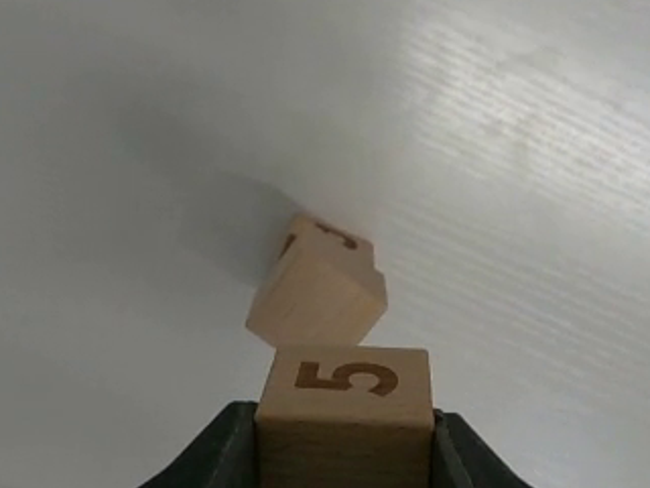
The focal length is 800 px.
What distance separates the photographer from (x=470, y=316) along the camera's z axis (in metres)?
0.287

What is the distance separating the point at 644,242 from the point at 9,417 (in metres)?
0.244

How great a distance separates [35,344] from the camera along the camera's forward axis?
0.970 ft

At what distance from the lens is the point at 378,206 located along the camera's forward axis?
0.279m

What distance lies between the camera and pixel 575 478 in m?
0.302

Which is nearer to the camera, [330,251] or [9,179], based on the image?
[330,251]

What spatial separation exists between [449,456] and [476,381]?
0.188 m

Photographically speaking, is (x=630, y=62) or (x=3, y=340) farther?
(x=3, y=340)

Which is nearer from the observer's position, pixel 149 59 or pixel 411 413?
pixel 411 413

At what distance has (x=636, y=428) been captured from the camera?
0.971 feet

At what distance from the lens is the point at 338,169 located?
27.6 centimetres

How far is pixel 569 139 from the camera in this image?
27.0 cm

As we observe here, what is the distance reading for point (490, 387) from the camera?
29.4 cm

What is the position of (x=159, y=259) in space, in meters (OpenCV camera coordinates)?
(-0.058, 0.006, 0.286)

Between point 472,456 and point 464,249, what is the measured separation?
0.580 ft

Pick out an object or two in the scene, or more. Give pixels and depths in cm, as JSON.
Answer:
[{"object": "loose cube", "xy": [319, 277], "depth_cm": 22.4}]

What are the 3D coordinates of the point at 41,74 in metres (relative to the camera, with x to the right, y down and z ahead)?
(-0.093, -0.056, 0.272)
